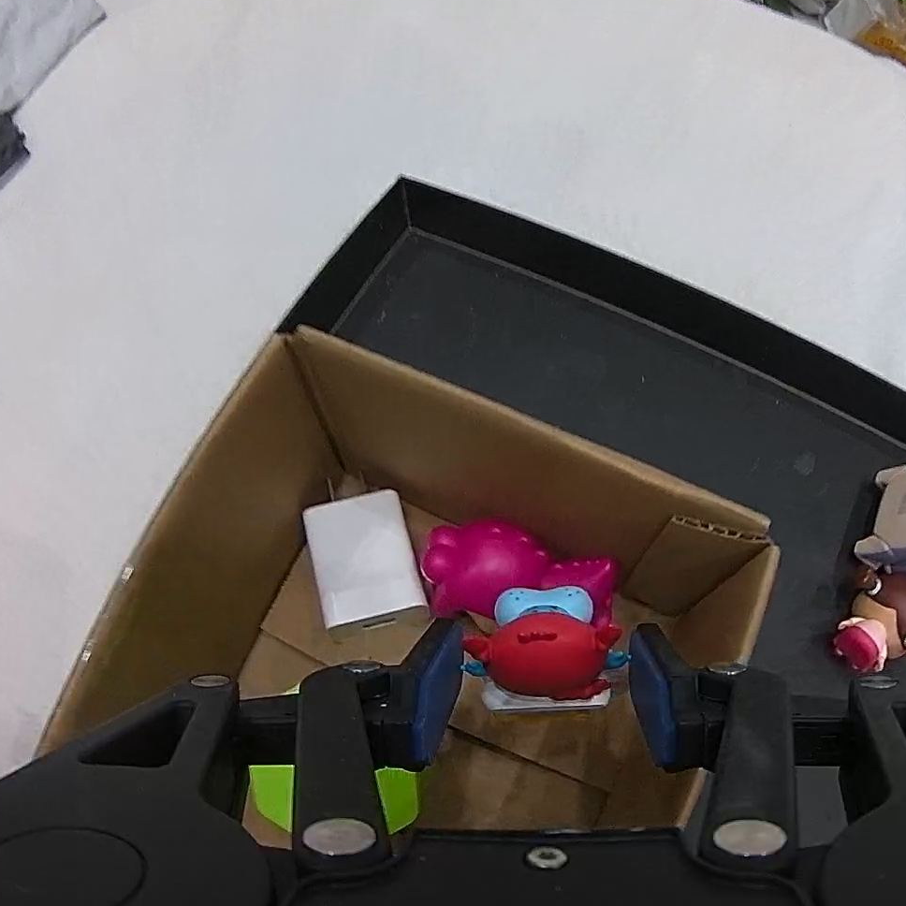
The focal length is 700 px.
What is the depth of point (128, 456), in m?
0.280
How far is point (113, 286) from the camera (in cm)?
31.1
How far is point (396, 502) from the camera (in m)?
0.244
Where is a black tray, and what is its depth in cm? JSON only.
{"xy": [528, 317], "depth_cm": 30.9}
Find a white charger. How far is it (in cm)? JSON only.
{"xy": [367, 576], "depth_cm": 23.4}
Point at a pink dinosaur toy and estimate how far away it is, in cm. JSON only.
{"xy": [481, 559], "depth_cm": 22.5}
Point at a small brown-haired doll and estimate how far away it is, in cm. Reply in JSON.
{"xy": [887, 626], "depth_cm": 24.7}
